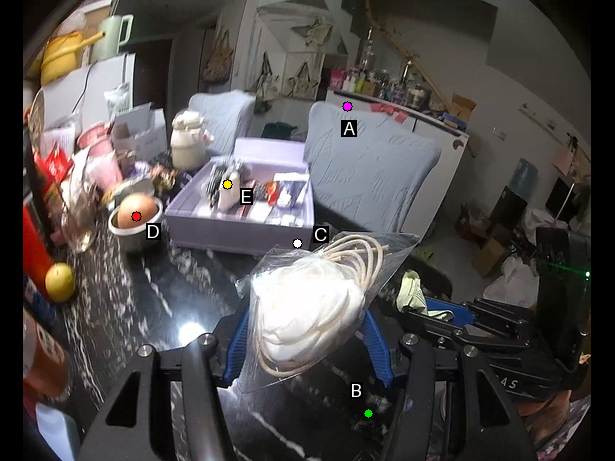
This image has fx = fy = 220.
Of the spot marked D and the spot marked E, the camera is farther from the spot marked E.
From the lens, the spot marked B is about 165 millimetres away.
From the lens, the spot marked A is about 1480 millimetres away.
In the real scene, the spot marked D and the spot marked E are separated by 153 millimetres, point to point.
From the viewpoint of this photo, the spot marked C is 310 millimetres away.
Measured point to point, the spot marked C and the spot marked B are 239 millimetres apart.
